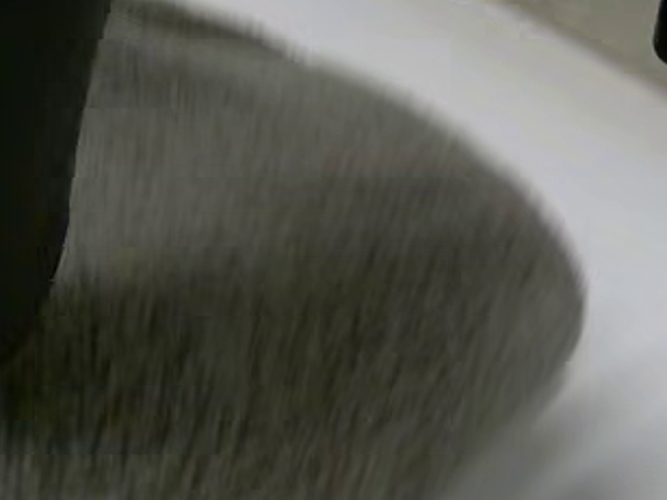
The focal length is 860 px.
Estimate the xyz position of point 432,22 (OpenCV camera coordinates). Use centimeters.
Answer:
(7.3, -16.7, 62.9)

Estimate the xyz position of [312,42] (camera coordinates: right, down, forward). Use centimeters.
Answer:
(-1.1, -12.5, 52.5)

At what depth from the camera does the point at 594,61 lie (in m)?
0.676

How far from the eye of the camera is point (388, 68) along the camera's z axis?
52.0cm

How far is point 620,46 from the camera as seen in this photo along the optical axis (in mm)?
674

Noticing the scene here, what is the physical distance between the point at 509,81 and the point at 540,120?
0.186ft

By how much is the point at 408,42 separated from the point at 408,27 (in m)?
0.034

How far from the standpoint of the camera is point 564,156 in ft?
1.568

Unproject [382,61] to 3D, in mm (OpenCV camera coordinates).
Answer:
(31, -116, 529)

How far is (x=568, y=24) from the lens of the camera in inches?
27.79

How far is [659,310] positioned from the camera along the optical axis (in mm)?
352

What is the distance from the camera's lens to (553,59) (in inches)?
25.35

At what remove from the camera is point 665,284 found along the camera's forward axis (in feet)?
1.225

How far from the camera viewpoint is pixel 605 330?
329 mm
